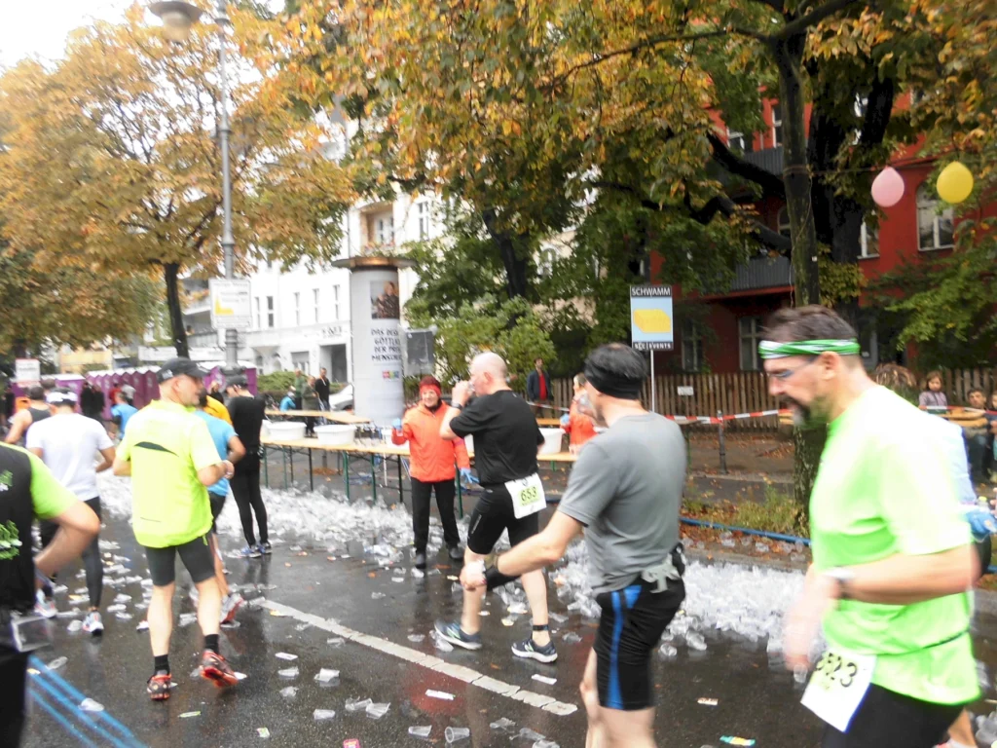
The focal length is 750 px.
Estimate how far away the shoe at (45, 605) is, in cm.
548.0
